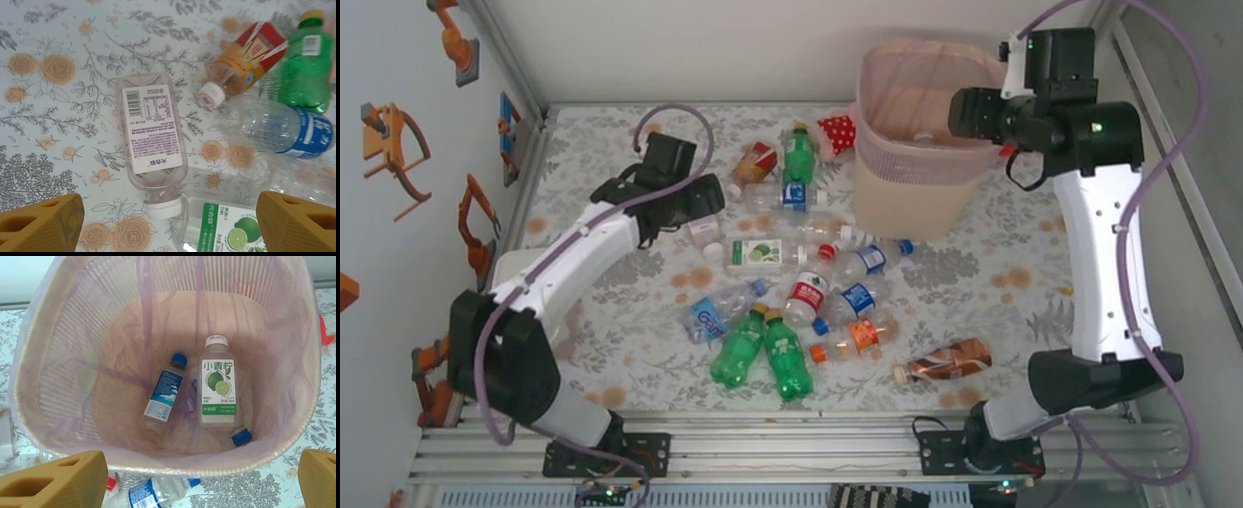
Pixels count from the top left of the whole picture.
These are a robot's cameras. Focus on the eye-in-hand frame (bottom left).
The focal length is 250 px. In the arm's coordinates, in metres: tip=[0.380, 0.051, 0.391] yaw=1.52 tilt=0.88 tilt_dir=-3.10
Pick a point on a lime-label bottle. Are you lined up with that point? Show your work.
Lime-label bottle: at (218, 386)
Going straight down, the gripper lands at: (215, 470)
Gap right in the image ≈ -0.003 m
Gap up in the image ≈ 0.132 m
Image right, in the arm's axes = (cos(yaw), sin(yaw)) = (cos(1.52), sin(1.52)) = (0.051, 0.999)
Image up, in the arm's axes = (-sin(yaw), cos(yaw)) = (-0.999, 0.051)
Move = gap right × image right + gap up × image up = -0.003 × (0.051, 0.999) + 0.132 × (-0.999, 0.051) = (-0.132, 0.004) m
Target = tip + move = (0.380, 0.051) + (-0.132, 0.004) = (0.248, 0.055) m
Length of the move = √((-0.132)² + 0.004²) = 0.132 m
Lined up (within 0.02 m)? 0.132 ≥ 0.02, so no
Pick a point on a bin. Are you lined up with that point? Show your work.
Bin: at (302, 316)
Going straight down, the gripper lands at: (215, 470)
Gap right in the image ≈ 0.081 m
Gap up in the image ≈ 0.129 m
Image right, in the arm's axes = (cos(yaw), sin(yaw)) = (cos(1.52), sin(1.52)) = (0.051, 0.999)
Image up, in the arm's axes = (-sin(yaw), cos(yaw)) = (-0.999, 0.051)
Move = gap right × image right + gap up × image up = 0.081 × (0.051, 0.999) + 0.129 × (-0.999, 0.051) = (-0.125, 0.087) m
Target = tip + move = (0.380, 0.051) + (-0.125, 0.087) = (0.255, 0.138) m
Length of the move = √((-0.125)² + 0.087²) = 0.152 m
Lined up (within 0.02 m)? 0.152 ≥ 0.02, so no
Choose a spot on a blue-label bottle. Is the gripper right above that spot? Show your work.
Blue-label bottle: at (164, 392)
Going straight down, the gripper lands at: (215, 470)
Gap right in the image ≈ -0.098 m
Gap up in the image ≈ 0.135 m
Image right, in the arm's axes = (cos(yaw), sin(yaw)) = (cos(1.52), sin(1.52)) = (0.051, 0.999)
Image up, in the arm's axes = (-sin(yaw), cos(yaw)) = (-0.999, 0.051)
Move = gap right × image right + gap up × image up = -0.098 × (0.051, 0.999) + 0.135 × (-0.999, 0.051) = (-0.140, -0.091) m
Target = tip + move = (0.380, 0.051) + (-0.140, -0.091) = (0.240, -0.040) m
Length of the move = √((-0.140)² + (-0.091)²) = 0.167 m
Lined up (within 0.02 m)? 0.167 ≥ 0.02, so no
